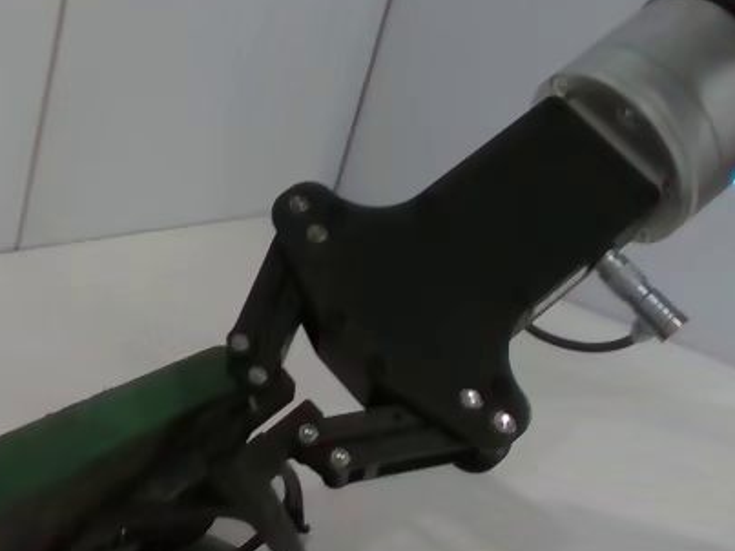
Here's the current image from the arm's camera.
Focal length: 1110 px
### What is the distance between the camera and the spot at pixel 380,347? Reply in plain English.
270 millimetres, roughly.

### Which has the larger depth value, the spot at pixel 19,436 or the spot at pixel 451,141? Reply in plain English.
The spot at pixel 451,141 is more distant.

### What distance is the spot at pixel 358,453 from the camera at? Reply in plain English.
About 265 millimetres.

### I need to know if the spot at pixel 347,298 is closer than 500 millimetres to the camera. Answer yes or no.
Yes.

